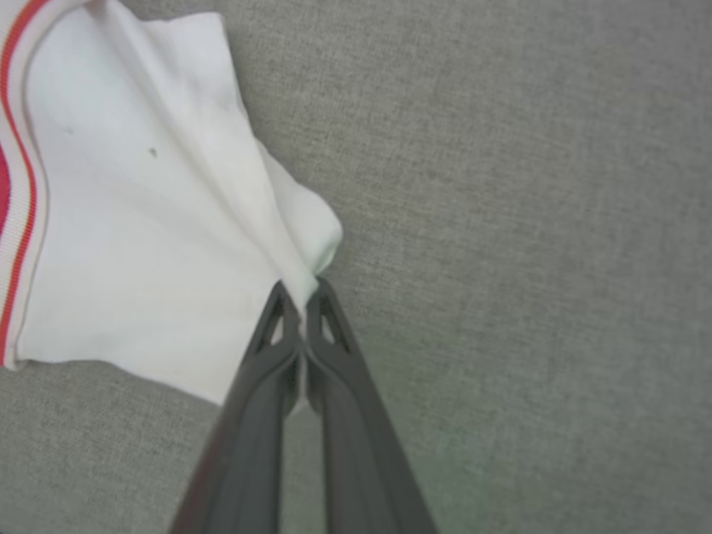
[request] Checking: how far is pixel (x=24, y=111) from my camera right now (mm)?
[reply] Roughly 118 mm.
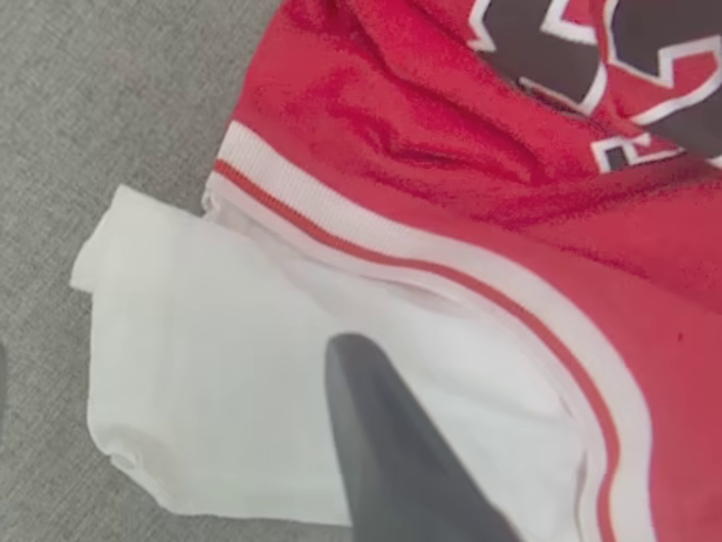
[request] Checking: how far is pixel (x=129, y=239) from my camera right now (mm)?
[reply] Roughly 182 mm.
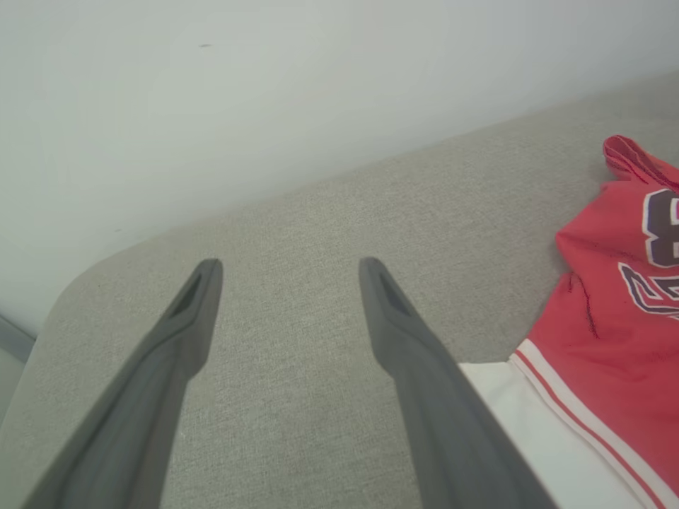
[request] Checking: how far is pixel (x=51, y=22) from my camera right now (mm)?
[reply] Roughly 374 mm.
